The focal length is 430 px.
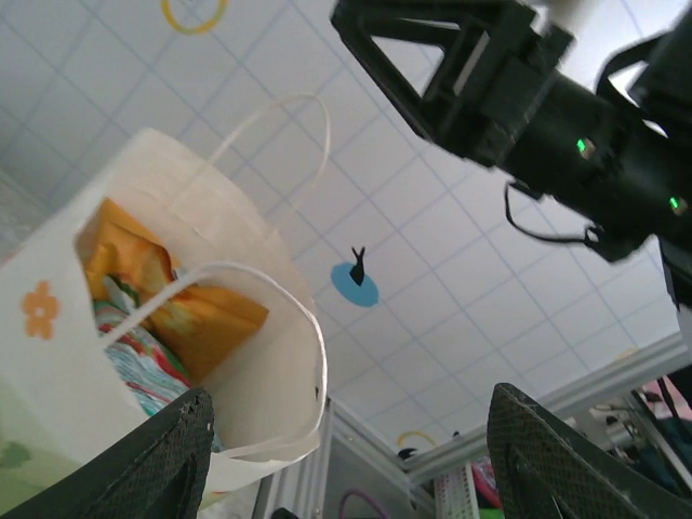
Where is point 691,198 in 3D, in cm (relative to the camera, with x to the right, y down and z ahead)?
(17.8, -3.2, 21.5)

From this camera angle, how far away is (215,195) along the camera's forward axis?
322 millimetres

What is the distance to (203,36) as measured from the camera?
0.460 metres

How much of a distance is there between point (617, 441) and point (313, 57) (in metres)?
0.826

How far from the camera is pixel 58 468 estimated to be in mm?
214

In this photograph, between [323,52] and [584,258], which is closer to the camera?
[323,52]

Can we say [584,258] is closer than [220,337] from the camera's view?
No

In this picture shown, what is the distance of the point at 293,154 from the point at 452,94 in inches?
13.86

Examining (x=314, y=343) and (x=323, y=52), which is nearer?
(x=314, y=343)

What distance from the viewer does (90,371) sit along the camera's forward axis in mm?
178

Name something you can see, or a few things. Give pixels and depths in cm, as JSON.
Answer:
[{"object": "thin loop handles", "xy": [327, 136], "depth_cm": 50.2}]

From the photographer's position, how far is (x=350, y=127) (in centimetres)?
49.9

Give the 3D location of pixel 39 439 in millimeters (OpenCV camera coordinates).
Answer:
(-150, 88, 207)

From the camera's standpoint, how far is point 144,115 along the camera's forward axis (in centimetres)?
50.6

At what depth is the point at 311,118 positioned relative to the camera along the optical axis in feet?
1.628

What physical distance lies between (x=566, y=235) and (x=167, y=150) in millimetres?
486

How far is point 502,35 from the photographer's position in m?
0.178

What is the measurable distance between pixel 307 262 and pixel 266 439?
1.105 ft
